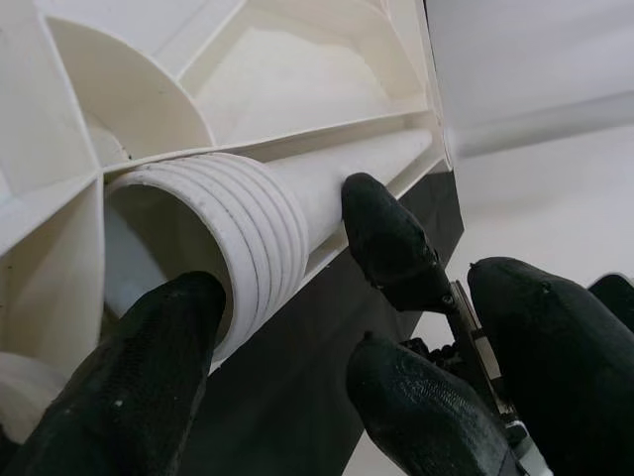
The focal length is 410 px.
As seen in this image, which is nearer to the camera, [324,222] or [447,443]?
[447,443]

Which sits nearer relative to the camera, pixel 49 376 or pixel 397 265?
pixel 49 376

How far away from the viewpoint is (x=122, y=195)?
0.093 meters

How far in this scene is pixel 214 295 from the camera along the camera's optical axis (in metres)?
0.086

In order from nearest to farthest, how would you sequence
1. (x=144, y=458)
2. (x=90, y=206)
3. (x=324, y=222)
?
(x=144, y=458)
(x=90, y=206)
(x=324, y=222)

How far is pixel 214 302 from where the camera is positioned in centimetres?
8.6

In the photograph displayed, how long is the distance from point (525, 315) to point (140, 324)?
6.9cm

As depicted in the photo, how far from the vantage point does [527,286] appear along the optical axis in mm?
74

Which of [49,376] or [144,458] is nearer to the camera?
[144,458]

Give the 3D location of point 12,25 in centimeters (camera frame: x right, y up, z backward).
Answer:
(-5.8, 3.9, -7.4)

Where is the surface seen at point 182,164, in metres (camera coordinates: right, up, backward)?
(-0.032, 0.017, -0.091)

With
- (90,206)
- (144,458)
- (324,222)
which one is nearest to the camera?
(144,458)

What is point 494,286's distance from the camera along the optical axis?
85 mm

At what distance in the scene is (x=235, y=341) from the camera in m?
0.095

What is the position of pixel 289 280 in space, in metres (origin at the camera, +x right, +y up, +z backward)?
(-0.009, -0.012, -0.108)

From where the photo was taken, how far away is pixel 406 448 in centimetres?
8.1

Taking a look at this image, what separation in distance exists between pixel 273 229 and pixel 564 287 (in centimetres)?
5.9

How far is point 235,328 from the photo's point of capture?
0.299 feet

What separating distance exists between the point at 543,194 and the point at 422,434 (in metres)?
0.889

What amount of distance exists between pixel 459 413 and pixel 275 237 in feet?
0.171

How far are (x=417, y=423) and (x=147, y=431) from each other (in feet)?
0.165

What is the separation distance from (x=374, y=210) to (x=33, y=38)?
0.103 meters

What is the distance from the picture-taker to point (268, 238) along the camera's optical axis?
90 millimetres
